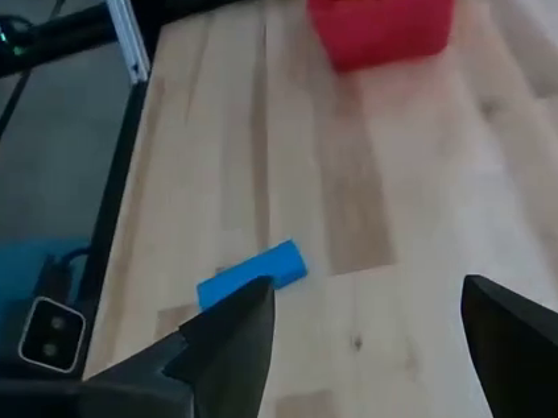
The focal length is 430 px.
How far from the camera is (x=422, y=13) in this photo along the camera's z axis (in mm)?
356

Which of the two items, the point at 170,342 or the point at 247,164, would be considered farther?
the point at 247,164

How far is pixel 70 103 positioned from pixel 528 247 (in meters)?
2.225

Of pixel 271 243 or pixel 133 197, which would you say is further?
pixel 133 197

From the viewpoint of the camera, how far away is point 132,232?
14.90 inches

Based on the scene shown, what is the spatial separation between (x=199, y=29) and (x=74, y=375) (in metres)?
0.413

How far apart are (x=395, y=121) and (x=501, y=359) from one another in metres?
0.296

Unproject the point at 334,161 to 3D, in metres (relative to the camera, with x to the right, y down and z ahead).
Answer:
(0.046, -0.038, 0.350)

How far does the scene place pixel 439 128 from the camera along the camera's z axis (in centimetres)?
33.3

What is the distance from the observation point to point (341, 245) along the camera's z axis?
0.990 feet

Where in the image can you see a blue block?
(251, 273)

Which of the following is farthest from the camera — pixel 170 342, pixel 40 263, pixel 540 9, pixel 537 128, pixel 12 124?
pixel 12 124

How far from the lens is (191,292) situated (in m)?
0.323

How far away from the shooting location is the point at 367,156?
34.1 cm

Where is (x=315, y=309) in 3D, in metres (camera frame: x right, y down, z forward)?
(0.025, 0.066, 0.281)

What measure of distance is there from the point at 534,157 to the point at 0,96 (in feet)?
8.761

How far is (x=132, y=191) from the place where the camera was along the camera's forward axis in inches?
16.12

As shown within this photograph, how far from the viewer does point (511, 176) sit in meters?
0.287
